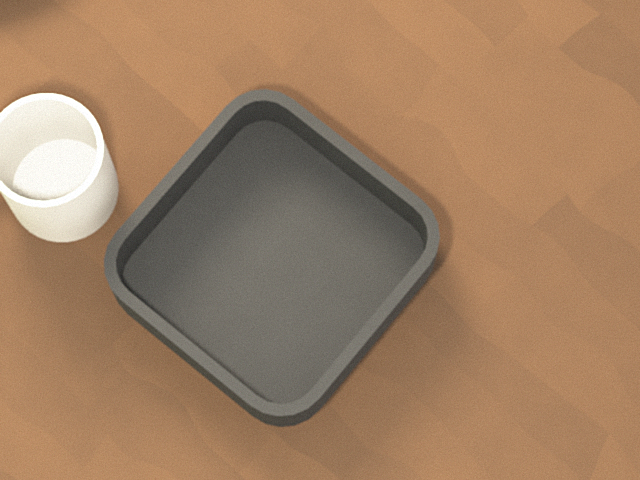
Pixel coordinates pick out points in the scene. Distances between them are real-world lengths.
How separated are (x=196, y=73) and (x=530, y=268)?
24.3 cm

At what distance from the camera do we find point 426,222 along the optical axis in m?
1.12

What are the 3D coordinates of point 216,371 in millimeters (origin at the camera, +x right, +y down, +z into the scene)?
(-60, 77, 1096)

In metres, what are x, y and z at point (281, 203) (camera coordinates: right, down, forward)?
(-0.024, -0.023, 1.162)

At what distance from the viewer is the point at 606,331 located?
114.5cm

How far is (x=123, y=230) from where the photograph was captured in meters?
1.12

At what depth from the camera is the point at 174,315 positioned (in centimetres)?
114.5

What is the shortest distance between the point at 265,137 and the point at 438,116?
0.11m

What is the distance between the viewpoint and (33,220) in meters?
1.11

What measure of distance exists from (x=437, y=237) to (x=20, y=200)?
246 millimetres

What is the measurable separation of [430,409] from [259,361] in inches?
4.23

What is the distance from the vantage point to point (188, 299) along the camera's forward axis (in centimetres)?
114.7

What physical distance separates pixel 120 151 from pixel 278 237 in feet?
0.37

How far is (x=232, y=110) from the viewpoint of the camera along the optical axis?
113.5 cm

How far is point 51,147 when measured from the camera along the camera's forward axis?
1170mm

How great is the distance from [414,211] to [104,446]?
23.4 centimetres

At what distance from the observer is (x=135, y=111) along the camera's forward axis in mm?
1180

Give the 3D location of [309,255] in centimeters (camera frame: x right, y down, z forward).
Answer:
(-0.6, 1.0, 115.4)
